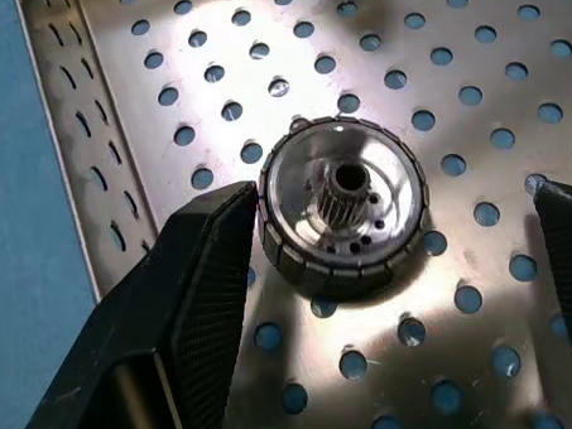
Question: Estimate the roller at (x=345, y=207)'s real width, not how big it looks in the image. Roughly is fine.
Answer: roughly 0.03 m

